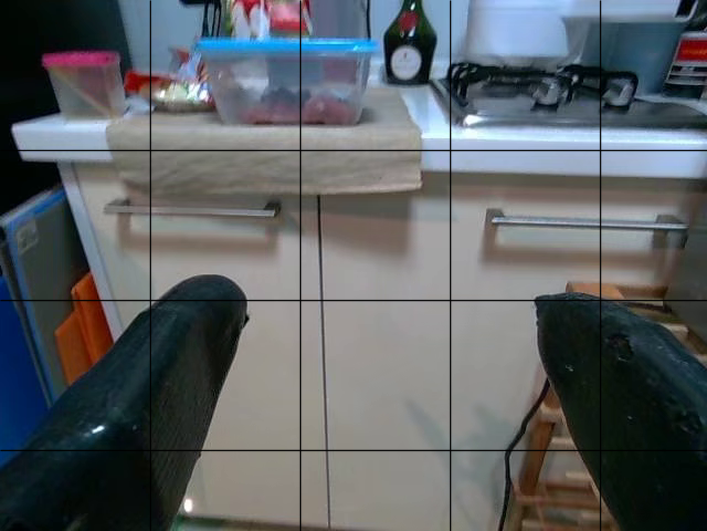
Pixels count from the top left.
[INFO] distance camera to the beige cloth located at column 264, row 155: 46.2 cm
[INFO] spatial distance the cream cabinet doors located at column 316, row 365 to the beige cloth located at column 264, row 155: 30.3 cm
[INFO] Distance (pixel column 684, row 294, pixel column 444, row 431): 36.1 cm
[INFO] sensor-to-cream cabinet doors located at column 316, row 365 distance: 61.9 cm
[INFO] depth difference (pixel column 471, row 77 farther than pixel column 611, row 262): 18.1 cm
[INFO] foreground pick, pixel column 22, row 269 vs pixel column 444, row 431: pixel column 22, row 269
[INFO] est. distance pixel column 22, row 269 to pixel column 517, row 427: 65.8 cm
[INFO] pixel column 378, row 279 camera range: 54.4 cm
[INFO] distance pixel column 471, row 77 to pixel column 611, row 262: 35.5 cm
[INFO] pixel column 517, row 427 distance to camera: 63.4 cm
